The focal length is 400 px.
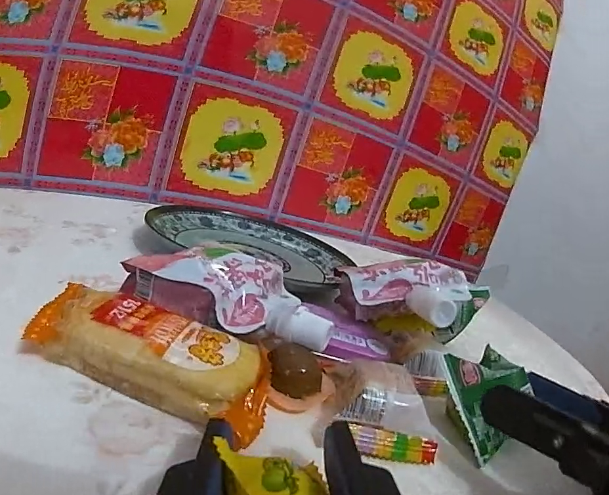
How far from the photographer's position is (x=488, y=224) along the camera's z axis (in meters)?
0.677

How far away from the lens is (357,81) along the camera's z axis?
482mm

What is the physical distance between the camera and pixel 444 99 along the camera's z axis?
54.3 cm

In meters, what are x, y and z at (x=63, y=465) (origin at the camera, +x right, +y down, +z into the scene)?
(-0.069, 0.059, 0.087)

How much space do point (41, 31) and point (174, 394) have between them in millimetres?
408

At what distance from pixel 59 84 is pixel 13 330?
320mm

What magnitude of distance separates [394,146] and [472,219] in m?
0.220

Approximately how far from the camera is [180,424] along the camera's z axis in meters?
0.123

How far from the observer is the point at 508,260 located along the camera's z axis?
74.9 centimetres

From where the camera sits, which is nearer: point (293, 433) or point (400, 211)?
point (293, 433)

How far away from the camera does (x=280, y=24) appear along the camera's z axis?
417mm

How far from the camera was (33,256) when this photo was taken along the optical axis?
0.677 ft

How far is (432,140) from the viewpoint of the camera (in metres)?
0.562

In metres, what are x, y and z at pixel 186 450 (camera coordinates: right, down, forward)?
(-0.038, 0.064, 0.112)

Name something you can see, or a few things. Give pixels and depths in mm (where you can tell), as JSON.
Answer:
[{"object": "brown sweet", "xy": [296, 370], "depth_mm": 161}, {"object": "rainbow candy strip", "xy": [393, 444], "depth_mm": 141}, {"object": "small yellow snack packet", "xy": [275, 492], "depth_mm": 84}, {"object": "patterned plate", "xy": [252, 245]}]

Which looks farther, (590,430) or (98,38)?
(98,38)

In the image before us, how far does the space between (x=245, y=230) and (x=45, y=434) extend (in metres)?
0.302

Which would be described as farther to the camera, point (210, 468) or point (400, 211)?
point (400, 211)
